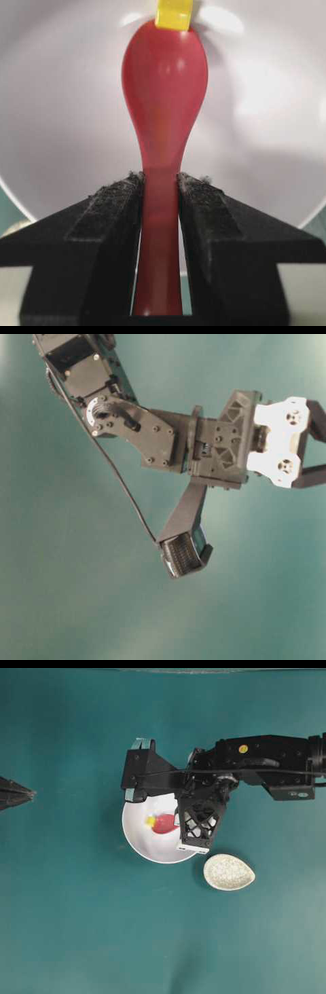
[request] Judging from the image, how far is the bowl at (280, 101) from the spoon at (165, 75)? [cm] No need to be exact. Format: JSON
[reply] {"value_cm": 6}
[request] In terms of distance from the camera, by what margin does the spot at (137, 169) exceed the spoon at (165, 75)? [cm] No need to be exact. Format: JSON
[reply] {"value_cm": 5}
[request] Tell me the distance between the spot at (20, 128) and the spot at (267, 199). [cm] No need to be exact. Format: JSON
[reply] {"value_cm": 12}
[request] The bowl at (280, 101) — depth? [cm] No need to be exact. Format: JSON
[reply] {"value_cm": 20}
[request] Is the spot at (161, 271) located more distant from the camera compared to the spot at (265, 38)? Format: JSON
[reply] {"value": false}
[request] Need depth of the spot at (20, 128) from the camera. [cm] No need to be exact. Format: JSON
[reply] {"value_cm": 21}
